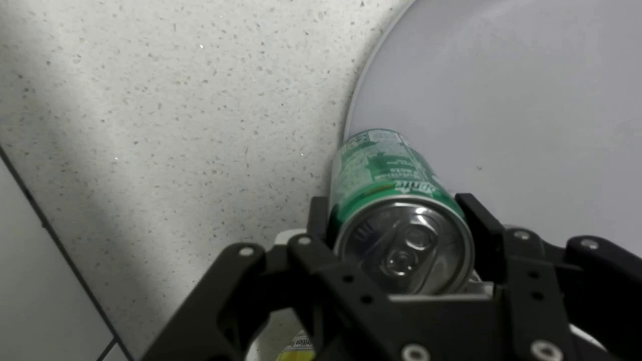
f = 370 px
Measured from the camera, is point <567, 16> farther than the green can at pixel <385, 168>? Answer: yep
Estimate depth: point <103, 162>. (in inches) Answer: 10.4 in
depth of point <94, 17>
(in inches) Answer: 9.0 in
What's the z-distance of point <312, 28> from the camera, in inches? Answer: 8.8 in
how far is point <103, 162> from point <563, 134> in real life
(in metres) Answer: 0.314 m
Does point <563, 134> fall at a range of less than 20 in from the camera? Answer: yep
